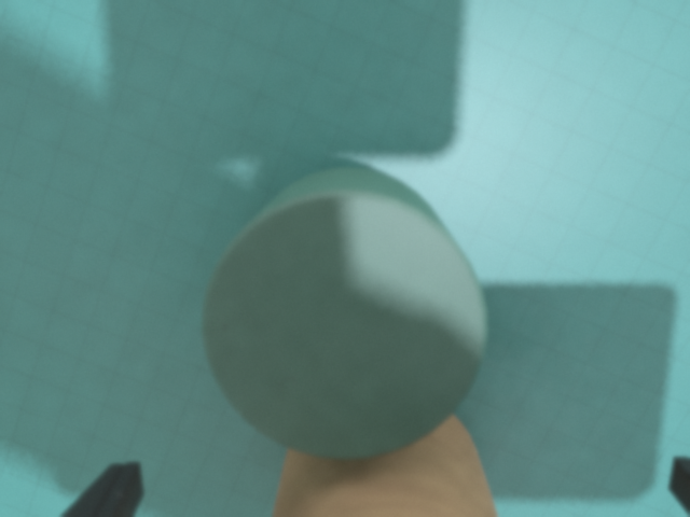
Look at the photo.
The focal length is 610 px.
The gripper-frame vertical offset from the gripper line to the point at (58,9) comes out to 0.073 m up.
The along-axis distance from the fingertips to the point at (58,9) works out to 0.039 m.
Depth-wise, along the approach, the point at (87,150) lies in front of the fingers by 0.037 m.
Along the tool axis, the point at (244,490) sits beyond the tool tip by 0.031 m.
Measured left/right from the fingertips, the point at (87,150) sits 0.060 m left.
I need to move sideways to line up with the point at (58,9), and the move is 0.063 m left.
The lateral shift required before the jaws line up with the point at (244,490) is 0.032 m left.
